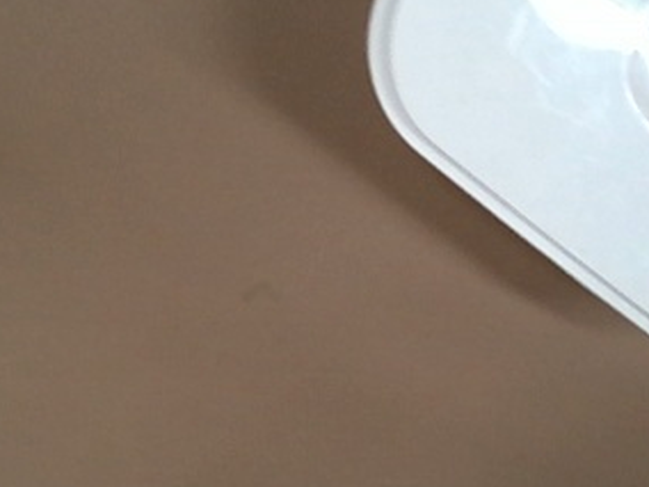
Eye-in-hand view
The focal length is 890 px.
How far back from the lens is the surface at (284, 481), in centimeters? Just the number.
60.9
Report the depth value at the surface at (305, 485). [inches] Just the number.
24.1
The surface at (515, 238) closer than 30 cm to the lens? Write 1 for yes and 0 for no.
0
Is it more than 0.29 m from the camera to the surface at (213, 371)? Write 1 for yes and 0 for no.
1
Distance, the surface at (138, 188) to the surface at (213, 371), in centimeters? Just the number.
13.1
